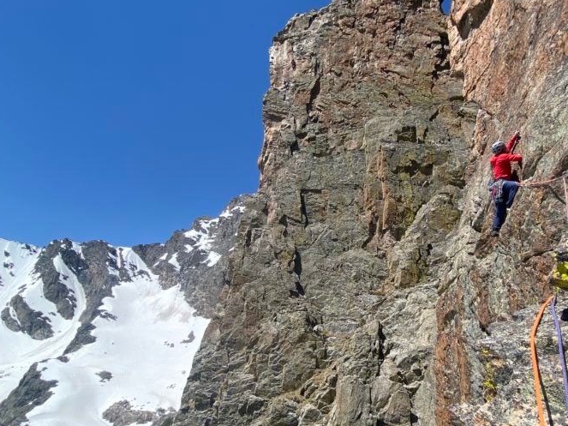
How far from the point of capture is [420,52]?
110 feet

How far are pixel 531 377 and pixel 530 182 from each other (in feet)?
17.3

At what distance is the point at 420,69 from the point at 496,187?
23.5m

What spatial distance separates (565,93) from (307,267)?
20580 millimetres

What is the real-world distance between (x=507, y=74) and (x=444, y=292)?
1087 cm

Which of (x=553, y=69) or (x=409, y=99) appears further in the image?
(x=409, y=99)

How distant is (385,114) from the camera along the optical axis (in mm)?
32018

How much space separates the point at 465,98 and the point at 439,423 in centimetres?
2105

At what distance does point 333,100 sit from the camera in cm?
3422

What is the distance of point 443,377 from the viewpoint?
17299mm

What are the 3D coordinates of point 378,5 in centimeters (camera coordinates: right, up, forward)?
(765, 1651, 3598)

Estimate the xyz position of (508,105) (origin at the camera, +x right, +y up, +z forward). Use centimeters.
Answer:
(941, 452, 1796)

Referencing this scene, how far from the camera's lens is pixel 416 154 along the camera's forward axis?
2833 cm

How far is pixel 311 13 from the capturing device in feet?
127

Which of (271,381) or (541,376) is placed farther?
(271,381)

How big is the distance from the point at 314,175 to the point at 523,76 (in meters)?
17.7

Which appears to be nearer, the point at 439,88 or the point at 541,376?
the point at 541,376

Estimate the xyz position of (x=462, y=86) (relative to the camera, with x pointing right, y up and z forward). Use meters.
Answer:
(12.52, 8.86, 30.48)

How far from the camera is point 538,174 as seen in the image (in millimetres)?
10482

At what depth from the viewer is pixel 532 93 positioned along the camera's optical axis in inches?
550

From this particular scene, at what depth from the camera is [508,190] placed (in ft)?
38.4

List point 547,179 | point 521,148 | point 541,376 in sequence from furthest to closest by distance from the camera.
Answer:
1. point 521,148
2. point 547,179
3. point 541,376

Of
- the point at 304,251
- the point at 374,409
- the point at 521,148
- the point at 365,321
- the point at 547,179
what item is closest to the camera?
the point at 547,179
